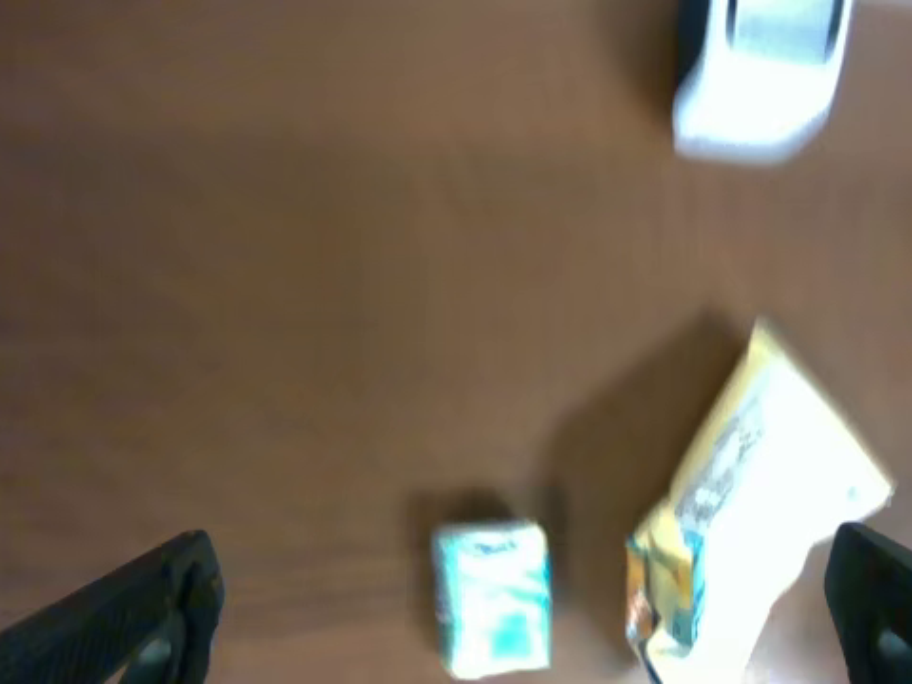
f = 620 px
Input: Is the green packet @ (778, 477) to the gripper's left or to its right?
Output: Right
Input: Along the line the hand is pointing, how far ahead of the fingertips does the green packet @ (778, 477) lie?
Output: Roughly 188 millimeters
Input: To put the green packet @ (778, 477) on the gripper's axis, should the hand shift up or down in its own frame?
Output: Down
